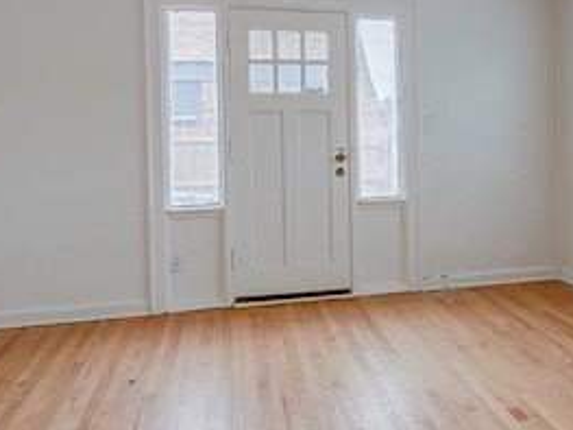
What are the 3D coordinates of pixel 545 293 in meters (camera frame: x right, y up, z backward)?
(1.87, -0.57, -4.59)

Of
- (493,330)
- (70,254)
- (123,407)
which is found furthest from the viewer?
(70,254)

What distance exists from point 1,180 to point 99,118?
664 mm

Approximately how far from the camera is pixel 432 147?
15.6ft

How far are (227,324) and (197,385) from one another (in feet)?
3.09

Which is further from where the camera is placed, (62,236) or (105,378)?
(62,236)

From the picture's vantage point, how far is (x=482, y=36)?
466cm

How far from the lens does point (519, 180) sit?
485cm

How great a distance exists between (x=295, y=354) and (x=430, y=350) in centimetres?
74

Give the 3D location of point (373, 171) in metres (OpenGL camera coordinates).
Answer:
(0.65, 0.32, -4.80)

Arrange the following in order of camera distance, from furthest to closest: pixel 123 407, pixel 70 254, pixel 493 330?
pixel 70 254, pixel 493 330, pixel 123 407

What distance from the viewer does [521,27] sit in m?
4.68

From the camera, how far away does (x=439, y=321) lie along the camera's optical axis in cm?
415

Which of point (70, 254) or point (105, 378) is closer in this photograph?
point (105, 378)

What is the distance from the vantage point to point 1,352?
4.18 meters

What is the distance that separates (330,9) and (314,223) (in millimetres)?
1510

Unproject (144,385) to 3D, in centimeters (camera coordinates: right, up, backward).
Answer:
(-64, -80, -353)

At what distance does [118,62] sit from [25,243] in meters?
1.26

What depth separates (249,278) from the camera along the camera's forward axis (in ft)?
15.7

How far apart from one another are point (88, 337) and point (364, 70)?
2437 mm

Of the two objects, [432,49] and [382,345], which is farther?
[432,49]

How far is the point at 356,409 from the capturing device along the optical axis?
10.0ft

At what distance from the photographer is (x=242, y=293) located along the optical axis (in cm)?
480
